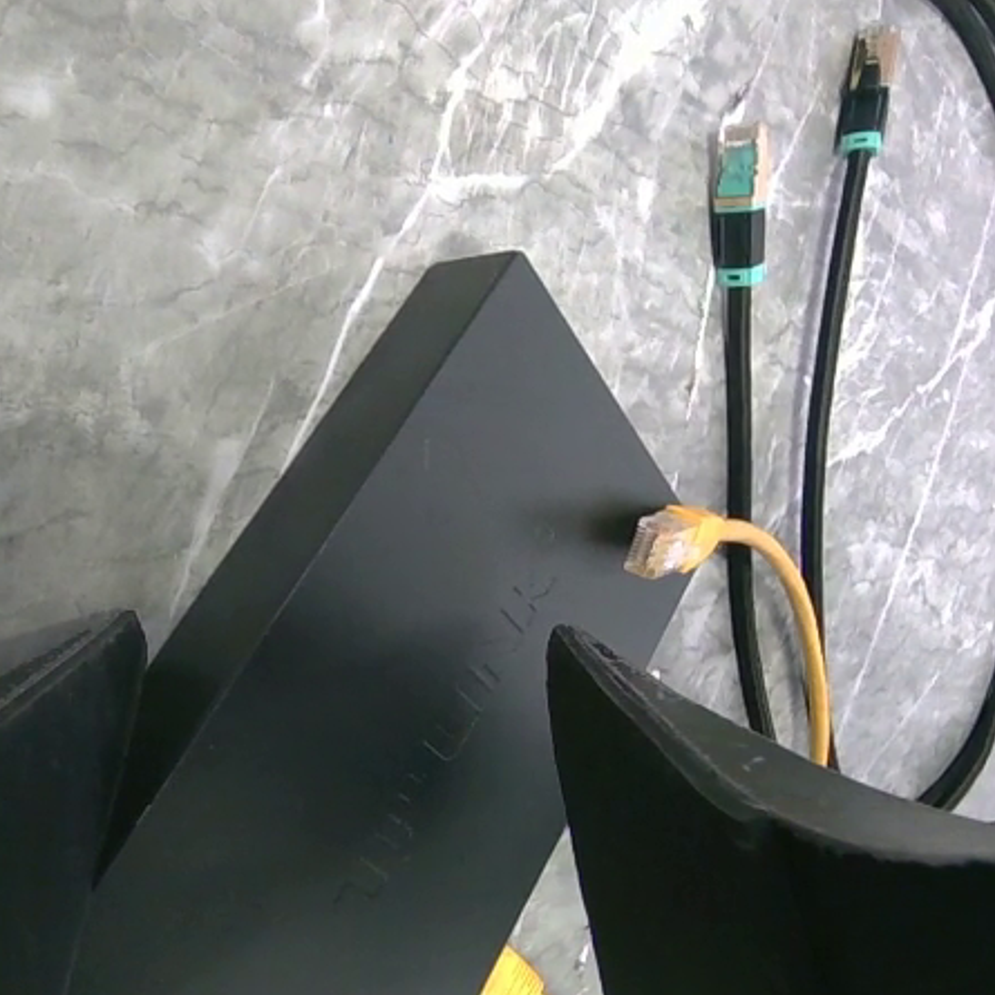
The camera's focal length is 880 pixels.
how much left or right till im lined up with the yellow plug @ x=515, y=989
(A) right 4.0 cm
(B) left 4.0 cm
A
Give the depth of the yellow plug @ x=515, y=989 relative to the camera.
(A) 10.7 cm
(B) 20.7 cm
B
